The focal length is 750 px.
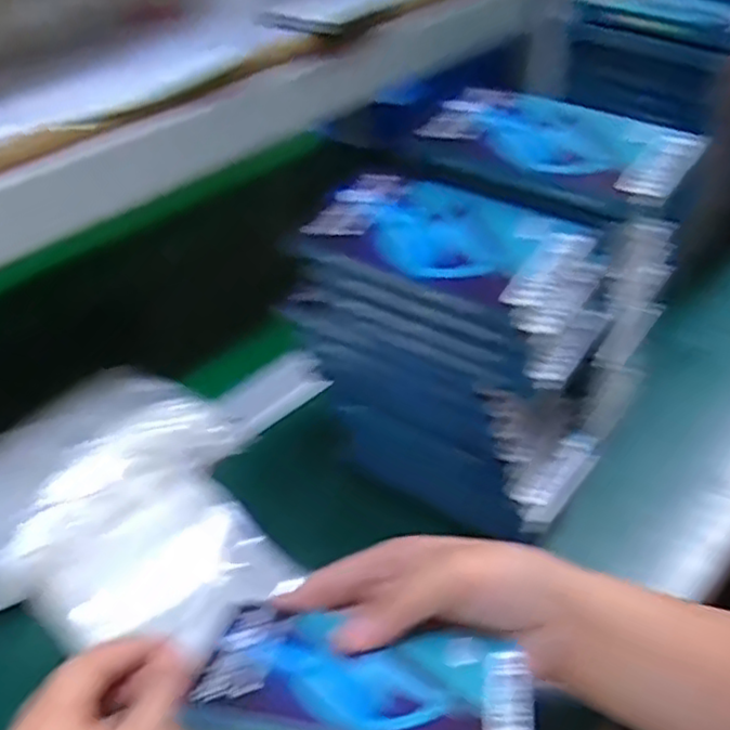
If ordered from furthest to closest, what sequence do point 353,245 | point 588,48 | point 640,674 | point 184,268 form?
point 184,268 → point 588,48 → point 353,245 → point 640,674

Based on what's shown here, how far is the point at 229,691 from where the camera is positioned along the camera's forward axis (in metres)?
0.285

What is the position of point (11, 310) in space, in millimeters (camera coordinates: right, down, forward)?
(-350, -53, 739)

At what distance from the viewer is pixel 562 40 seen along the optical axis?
1.903 ft

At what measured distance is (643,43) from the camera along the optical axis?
54.4 cm

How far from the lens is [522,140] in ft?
1.350

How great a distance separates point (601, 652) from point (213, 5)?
1.345ft

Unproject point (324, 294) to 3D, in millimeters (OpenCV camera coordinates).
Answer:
(-23, -38, 414)

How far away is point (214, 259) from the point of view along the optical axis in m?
0.687

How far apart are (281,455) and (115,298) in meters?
0.267

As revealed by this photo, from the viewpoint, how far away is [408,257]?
377 mm

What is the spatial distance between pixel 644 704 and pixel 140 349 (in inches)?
22.52

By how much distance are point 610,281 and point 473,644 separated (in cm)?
20.6

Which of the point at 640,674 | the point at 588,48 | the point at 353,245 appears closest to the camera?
the point at 640,674

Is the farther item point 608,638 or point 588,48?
point 588,48

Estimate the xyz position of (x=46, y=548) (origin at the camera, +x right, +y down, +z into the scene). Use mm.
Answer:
(-180, 104, 411)

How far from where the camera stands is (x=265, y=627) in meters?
0.328

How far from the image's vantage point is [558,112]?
42.7cm

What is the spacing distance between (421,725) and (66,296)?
0.584 metres

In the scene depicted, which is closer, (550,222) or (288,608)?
(288,608)

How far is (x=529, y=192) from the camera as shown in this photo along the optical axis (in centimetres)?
39.7

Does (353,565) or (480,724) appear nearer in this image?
(480,724)

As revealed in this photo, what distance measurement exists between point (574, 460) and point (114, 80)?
38.2cm
